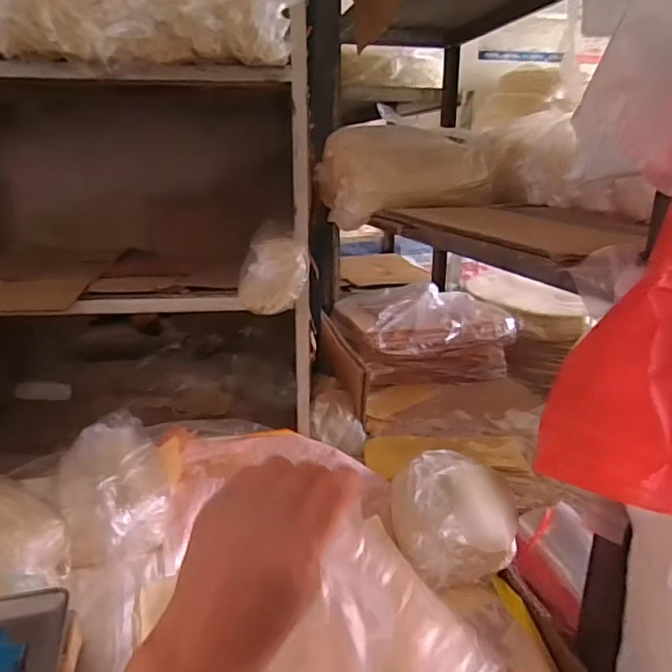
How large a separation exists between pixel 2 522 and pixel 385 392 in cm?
84.3

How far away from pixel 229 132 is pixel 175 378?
63.3cm

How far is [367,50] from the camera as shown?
1509 mm

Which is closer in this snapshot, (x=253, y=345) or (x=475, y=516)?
(x=475, y=516)

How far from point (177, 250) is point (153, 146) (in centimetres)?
25.2

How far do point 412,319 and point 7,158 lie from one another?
38.68 inches

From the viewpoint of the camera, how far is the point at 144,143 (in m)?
1.231

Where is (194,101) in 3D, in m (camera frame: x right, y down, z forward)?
(-0.324, -0.537, 1.198)

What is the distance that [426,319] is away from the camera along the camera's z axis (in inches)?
51.04

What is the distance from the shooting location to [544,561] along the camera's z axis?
69.7 cm

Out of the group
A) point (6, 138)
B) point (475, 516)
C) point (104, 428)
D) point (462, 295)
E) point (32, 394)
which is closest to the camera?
point (475, 516)

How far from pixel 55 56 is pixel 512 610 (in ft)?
3.154

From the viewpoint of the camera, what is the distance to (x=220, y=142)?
48.73 inches

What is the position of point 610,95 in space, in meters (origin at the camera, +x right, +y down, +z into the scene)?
(0.175, -0.154, 0.334)

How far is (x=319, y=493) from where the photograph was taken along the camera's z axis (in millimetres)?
252

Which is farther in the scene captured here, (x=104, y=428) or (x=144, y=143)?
(x=144, y=143)

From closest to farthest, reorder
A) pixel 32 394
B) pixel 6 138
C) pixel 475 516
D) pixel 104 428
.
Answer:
pixel 475 516
pixel 104 428
pixel 6 138
pixel 32 394

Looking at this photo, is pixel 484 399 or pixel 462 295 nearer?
pixel 484 399

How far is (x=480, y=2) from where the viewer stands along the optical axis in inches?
45.14

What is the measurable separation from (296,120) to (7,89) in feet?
2.213

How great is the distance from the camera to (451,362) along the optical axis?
4.423 feet

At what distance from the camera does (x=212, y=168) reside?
1.271 m

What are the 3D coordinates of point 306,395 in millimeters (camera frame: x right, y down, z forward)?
(-56, 113, 1000)
